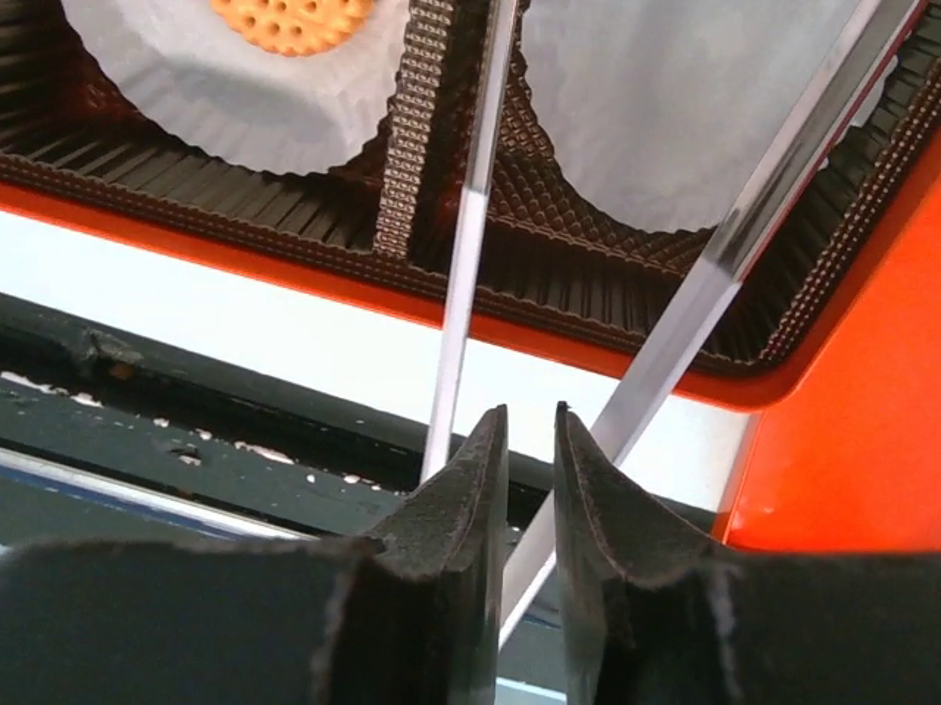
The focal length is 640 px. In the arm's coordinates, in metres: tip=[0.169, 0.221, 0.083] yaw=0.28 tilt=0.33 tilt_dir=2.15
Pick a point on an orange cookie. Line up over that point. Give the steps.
Orange cookie: at (296, 28)
Where the gripper would land: (553, 285)
Offset right in the picture ≈ -0.065 m
Offset up in the picture ≈ 0.078 m
Picture right, in the arm's axes = (cos(yaw), sin(yaw)) = (cos(0.28), sin(0.28)) = (0.961, 0.276)
Picture up, in the arm's axes = (-sin(yaw), cos(yaw)) = (-0.276, 0.961)
Move = offset right · picture right + offset up · picture up = -0.065 · (0.961, 0.276) + 0.078 · (-0.276, 0.961) = (-0.084, 0.057) m
Target = tip + move = (0.169, 0.221) + (-0.084, 0.057) = (0.085, 0.278) m
Distance to move = √((-0.084)² + 0.057²) = 0.102 m
Lined up before the move (within 0.02 m)? 0.102 ≥ 0.02, so no
